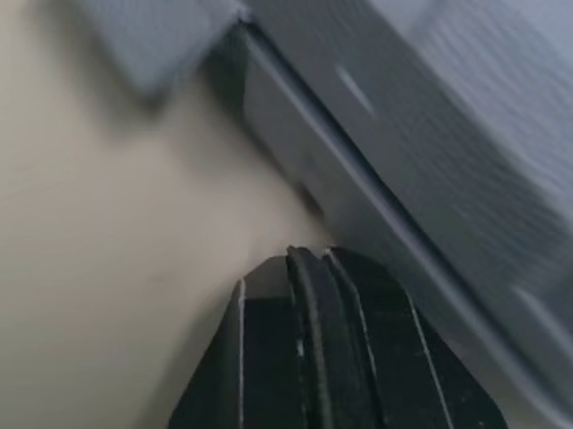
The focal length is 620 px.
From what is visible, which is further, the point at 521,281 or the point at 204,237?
the point at 204,237

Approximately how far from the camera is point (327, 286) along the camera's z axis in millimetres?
72

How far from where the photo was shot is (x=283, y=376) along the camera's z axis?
6.3 cm

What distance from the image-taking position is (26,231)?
97mm

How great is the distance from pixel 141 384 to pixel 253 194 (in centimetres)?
3.4

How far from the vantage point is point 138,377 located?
9.0 centimetres

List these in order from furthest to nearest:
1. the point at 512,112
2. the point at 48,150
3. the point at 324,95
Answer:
the point at 48,150 > the point at 324,95 > the point at 512,112

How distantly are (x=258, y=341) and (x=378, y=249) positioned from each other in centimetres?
2.4

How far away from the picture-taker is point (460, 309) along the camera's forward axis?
72 millimetres

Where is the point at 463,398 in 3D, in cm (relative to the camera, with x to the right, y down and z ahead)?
(1.8, 1.8, 6.3)

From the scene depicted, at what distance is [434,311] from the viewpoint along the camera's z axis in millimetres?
77

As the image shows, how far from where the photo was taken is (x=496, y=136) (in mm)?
61

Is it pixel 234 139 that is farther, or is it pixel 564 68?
pixel 234 139

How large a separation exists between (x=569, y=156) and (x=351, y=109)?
0.087 feet

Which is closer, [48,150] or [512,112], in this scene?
[512,112]

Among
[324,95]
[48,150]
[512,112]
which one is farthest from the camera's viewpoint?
[48,150]

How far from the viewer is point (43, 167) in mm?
101

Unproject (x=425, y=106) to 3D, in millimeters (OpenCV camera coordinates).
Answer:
(15, -11, 65)

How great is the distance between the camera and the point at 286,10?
0.078 metres

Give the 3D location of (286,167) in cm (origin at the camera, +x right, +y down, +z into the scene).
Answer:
(0.0, -0.8, 10.2)

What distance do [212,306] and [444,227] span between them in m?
0.039

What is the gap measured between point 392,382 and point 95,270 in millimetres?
52

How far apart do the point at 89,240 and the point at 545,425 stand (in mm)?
69
